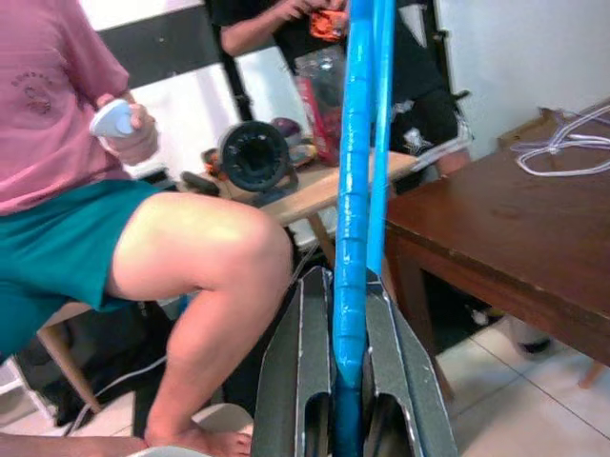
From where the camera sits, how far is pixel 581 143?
0.72m

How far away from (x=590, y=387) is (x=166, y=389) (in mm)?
1039

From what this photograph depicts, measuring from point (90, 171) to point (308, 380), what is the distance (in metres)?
0.73

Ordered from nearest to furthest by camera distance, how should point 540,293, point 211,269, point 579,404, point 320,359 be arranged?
1. point 320,359
2. point 540,293
3. point 211,269
4. point 579,404

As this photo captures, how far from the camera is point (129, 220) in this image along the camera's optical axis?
2.001 ft

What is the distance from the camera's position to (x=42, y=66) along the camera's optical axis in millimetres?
630

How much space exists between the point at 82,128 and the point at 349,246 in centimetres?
75.2

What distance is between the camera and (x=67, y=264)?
0.60 metres

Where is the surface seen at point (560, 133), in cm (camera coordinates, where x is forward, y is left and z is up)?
(78.1, -51.1, 18.8)

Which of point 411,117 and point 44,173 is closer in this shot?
point 44,173

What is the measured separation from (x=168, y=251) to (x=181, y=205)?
76mm

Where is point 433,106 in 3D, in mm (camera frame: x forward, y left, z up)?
(1036, -334, 323)

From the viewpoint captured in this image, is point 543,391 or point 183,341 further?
point 543,391

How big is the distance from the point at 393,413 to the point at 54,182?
721 millimetres

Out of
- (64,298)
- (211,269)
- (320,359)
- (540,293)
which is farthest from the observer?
(64,298)

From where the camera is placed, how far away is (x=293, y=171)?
0.89 meters

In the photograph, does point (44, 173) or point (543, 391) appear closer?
point (44, 173)

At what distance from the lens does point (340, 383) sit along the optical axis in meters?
0.07

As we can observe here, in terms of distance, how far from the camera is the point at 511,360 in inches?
45.62

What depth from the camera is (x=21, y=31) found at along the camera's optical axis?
60.0cm

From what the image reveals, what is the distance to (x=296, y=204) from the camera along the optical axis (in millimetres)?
811

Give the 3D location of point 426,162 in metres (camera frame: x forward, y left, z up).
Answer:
(1.070, -0.326, 0.178)

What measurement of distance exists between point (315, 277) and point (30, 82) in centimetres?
72.4
